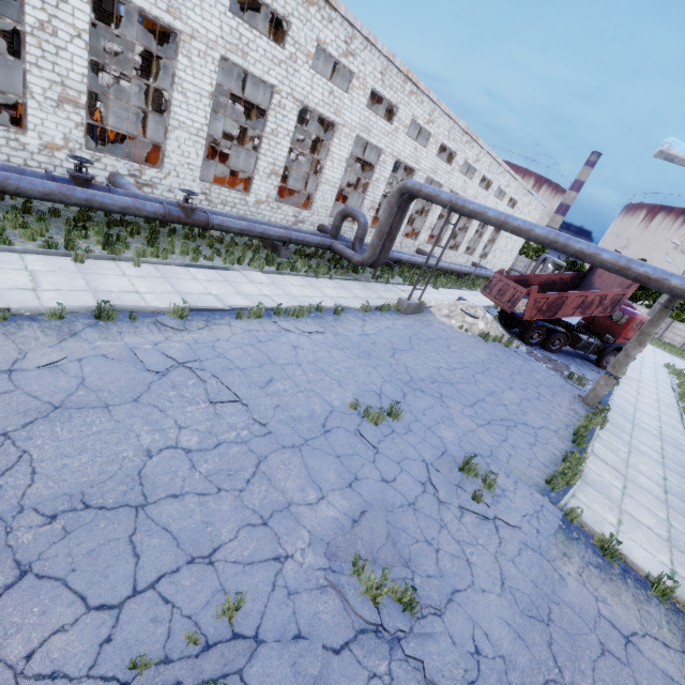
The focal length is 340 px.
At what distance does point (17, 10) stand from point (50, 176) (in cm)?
2329

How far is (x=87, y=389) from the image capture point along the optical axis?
18.2 ft

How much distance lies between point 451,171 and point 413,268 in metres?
9.53

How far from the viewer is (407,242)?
31000 mm

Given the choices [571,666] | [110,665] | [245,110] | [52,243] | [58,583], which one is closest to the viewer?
[110,665]

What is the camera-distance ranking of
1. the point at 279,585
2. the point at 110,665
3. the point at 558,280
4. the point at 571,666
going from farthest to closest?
the point at 558,280
the point at 571,666
the point at 279,585
the point at 110,665

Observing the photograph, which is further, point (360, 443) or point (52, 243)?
point (52, 243)

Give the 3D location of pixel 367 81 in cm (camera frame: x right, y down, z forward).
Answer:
(145, -1498, 1969)

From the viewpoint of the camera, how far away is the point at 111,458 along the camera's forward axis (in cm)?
468

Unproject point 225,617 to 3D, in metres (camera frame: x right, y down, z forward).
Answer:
(-1.24, 2.89, 3.61)

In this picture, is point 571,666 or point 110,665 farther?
point 571,666

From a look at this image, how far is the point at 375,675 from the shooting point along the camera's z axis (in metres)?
3.63

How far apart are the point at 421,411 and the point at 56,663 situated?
7.41 m

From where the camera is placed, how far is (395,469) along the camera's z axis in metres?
6.54

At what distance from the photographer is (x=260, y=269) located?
13.5 m

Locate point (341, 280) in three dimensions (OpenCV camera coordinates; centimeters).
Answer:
(-3, -306, 1705)

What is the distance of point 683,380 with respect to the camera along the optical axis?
92.2ft

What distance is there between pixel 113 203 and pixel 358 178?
137ft

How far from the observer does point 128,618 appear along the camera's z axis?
10.9ft

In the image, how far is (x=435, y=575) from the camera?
4.90 metres

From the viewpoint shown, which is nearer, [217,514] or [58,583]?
[58,583]

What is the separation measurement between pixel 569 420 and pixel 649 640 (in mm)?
7617

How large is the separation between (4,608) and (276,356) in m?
5.98
